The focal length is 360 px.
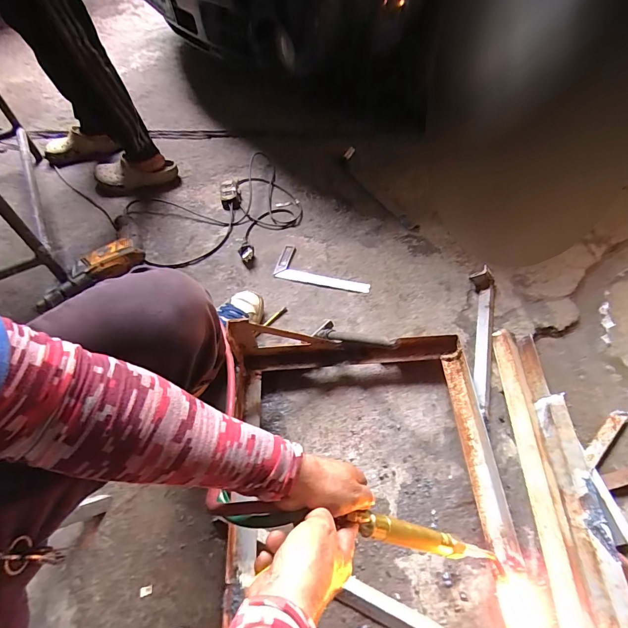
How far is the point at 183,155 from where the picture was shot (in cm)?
134.2

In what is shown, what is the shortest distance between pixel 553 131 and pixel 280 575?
4.750ft

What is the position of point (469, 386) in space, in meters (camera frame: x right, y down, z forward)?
(0.308, 0.144, 0.718)

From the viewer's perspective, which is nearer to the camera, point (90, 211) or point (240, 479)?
point (240, 479)

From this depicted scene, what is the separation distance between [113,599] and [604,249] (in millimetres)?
1381

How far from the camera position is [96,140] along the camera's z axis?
1.280 m

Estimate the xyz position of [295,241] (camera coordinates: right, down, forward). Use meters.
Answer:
(-0.051, -0.206, 1.026)

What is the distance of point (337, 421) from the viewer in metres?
0.734

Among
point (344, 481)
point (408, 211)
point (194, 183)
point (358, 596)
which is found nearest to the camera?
point (344, 481)

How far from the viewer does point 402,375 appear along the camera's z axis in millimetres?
780

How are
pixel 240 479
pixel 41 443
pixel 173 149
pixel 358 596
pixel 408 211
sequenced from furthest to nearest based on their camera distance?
pixel 173 149 > pixel 408 211 > pixel 358 596 > pixel 240 479 > pixel 41 443

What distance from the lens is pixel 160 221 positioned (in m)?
1.130

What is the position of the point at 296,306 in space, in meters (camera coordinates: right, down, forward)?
(-0.043, -0.018, 0.906)

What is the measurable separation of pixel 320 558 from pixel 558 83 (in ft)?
4.678

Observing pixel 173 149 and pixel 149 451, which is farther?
pixel 173 149

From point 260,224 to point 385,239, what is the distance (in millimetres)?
369

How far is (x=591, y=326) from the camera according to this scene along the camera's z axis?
2.911 feet

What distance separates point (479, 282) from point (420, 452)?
45.1 centimetres

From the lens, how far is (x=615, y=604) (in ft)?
1.769

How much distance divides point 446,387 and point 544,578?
0.336m

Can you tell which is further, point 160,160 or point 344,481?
point 160,160

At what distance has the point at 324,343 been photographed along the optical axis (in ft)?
2.464

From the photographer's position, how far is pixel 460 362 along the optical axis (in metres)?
0.741
